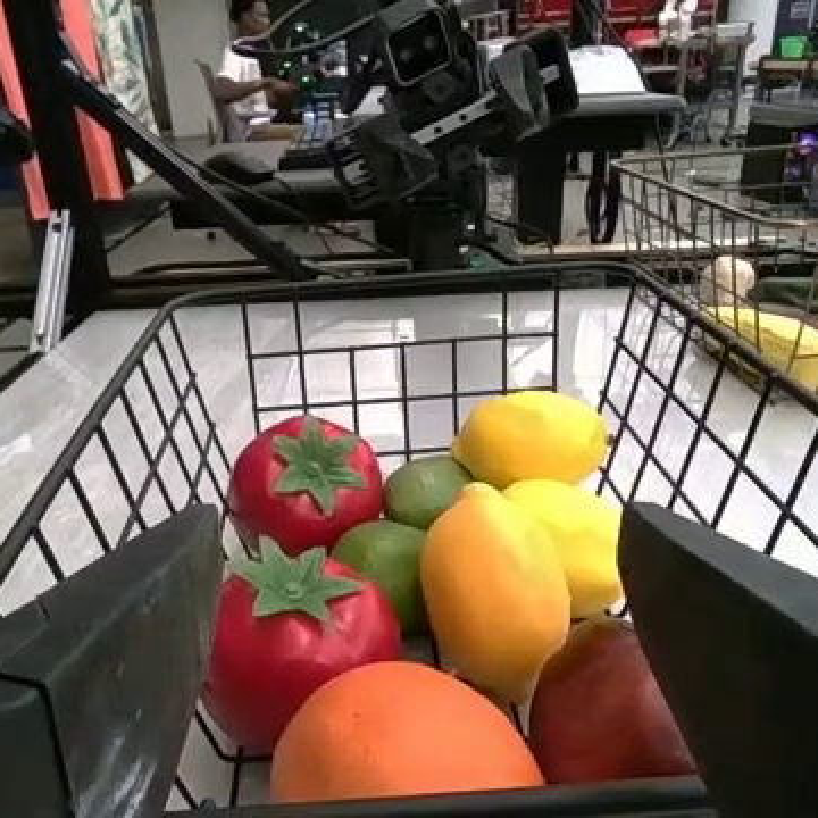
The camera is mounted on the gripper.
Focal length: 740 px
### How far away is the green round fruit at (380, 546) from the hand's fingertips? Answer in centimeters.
~20 centimeters

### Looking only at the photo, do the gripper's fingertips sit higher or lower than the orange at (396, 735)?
higher

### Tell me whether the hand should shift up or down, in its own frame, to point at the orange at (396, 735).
down

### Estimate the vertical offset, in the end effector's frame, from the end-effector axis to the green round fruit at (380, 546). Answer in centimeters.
down: 10 centimeters

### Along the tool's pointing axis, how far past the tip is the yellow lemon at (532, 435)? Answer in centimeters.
~22 centimeters

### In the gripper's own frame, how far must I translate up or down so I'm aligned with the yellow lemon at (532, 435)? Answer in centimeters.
down: 7 centimeters

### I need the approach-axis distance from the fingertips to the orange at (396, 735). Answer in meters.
~0.05 meters

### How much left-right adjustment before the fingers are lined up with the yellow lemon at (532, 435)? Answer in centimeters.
right: 7 centimeters

